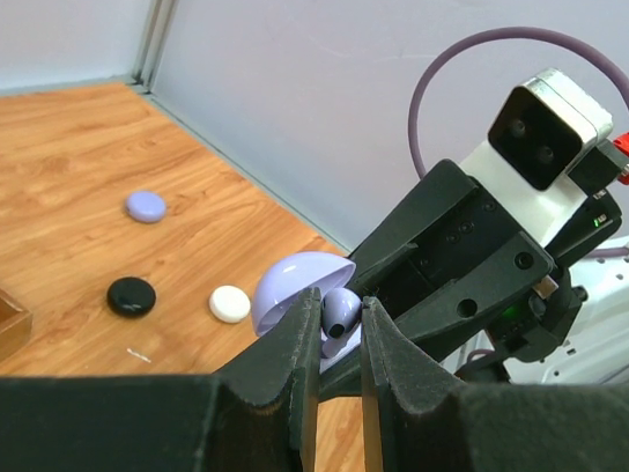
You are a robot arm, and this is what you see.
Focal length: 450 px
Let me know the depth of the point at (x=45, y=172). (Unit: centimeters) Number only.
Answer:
58
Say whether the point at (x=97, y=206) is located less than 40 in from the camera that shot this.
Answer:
Yes.
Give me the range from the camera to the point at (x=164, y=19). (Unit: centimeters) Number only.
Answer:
83
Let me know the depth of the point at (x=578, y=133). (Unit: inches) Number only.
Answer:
7
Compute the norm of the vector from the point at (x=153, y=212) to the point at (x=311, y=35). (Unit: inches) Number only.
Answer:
15
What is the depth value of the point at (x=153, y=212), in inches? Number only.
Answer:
24
